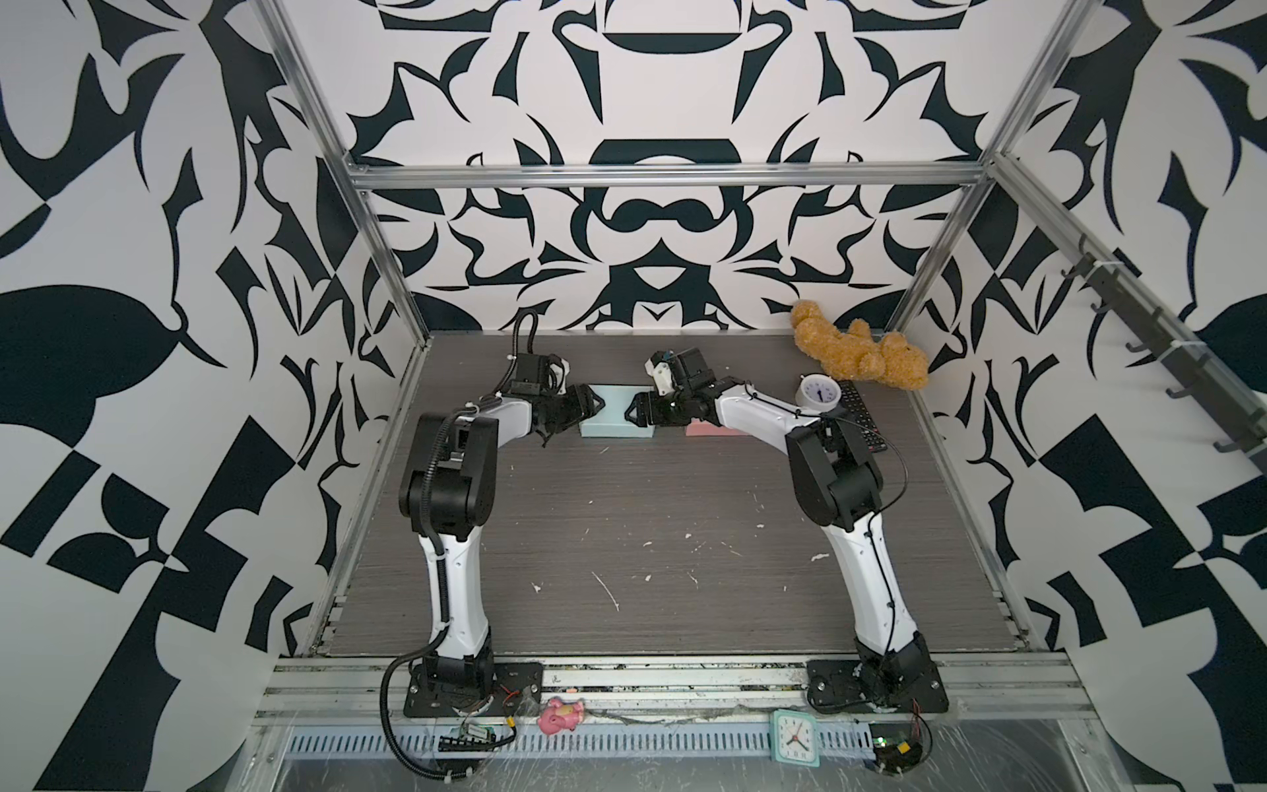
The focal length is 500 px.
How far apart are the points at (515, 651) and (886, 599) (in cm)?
55.4
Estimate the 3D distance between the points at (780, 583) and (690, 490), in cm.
22.7
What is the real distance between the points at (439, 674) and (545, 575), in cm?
24.3
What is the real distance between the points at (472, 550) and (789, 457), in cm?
41.0
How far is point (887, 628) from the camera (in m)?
0.647
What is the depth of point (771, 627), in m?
0.817
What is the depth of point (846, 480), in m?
0.621
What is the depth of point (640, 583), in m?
0.862
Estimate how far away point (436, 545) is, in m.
0.580
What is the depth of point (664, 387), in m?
0.972
